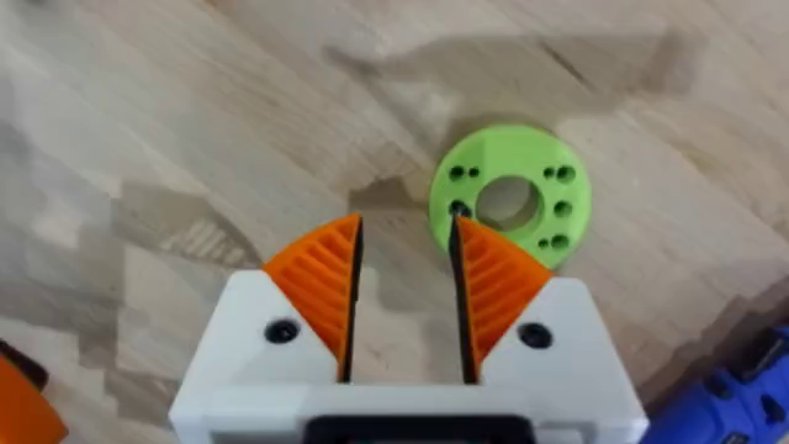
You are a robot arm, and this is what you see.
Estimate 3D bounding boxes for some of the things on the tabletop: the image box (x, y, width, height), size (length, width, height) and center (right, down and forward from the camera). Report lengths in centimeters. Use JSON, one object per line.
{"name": "green plastic ring", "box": [429, 126, 162, 143], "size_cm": [8.8, 7.3, 2.0], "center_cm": [6.7, -1.7, 25.9]}

